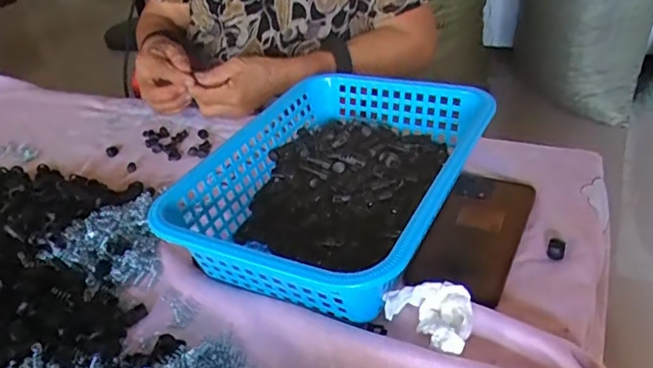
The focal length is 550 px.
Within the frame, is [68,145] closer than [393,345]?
No

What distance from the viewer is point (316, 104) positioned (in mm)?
621

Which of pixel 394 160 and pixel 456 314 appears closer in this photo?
pixel 456 314

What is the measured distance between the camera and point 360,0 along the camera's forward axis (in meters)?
0.777

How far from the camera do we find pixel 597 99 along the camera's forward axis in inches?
65.78

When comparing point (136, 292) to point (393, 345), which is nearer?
point (393, 345)

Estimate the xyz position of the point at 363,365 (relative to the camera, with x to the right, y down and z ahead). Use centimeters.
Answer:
(2.6, 12.8, 38.6)

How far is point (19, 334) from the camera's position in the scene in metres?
0.409

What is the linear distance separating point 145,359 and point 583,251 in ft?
1.173

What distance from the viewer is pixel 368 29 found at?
2.700 ft

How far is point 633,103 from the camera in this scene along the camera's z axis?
167.6 centimetres

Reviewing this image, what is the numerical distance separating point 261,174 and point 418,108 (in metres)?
0.182

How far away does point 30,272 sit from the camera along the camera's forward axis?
18.23 inches

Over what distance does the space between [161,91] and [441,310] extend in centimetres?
48.3

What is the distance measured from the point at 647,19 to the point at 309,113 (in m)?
1.329

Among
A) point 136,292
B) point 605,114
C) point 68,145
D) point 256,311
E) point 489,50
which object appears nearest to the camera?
point 256,311

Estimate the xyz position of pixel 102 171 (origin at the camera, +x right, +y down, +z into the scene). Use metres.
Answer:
(-0.270, -0.015, 0.663)

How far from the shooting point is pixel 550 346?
1.225 feet

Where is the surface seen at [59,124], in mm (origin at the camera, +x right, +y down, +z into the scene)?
(-381, -85, 783)

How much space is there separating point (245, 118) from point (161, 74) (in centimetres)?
12.0

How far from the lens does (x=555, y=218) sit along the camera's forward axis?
1.624 feet

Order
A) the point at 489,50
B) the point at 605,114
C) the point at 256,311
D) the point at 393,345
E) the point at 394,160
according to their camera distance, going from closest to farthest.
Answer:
the point at 393,345, the point at 256,311, the point at 394,160, the point at 605,114, the point at 489,50

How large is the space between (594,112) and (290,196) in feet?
4.833
